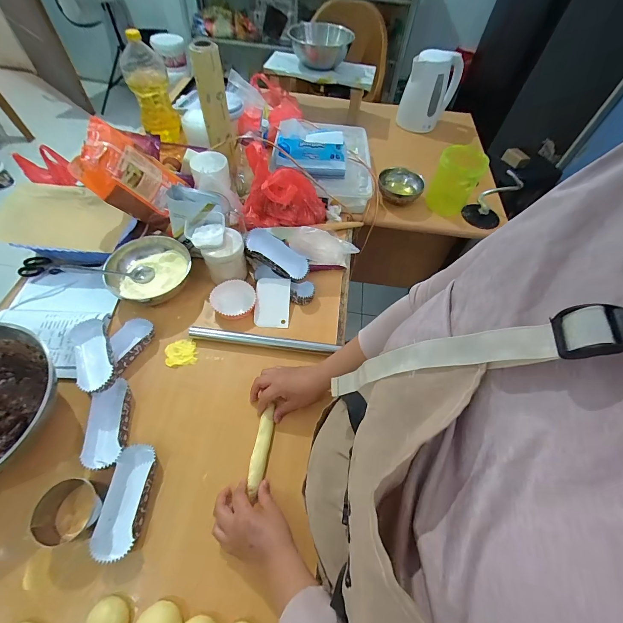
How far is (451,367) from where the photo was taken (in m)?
0.200

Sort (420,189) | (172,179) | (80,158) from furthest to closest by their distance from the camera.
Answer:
(420,189) > (172,179) > (80,158)

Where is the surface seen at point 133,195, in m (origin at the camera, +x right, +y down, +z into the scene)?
(-0.395, -0.256, 0.679)

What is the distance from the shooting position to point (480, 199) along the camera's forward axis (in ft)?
2.886

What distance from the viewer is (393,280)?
1.325 metres

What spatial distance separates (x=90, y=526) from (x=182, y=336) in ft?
1.060

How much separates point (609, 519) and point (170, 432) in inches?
22.19

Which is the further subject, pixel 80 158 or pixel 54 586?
pixel 80 158

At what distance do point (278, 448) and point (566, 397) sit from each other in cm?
46.3

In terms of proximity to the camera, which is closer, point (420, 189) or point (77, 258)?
point (77, 258)

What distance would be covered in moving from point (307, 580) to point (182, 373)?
15.37 inches

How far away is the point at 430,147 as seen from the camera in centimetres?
119.0

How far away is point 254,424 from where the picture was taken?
0.581 metres

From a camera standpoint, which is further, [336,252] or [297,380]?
[336,252]

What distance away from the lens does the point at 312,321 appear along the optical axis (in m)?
0.672

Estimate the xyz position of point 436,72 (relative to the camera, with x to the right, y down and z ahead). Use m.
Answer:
(0.424, -0.811, 1.043)

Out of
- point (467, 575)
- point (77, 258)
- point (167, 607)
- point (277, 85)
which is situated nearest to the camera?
point (467, 575)

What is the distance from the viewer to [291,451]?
1.764ft

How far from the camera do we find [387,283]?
1345 mm

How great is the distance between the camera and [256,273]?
0.726m

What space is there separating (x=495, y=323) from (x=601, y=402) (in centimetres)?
6.3

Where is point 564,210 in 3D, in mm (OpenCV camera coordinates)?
(154, -61, 187)

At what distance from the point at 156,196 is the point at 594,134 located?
2.156m
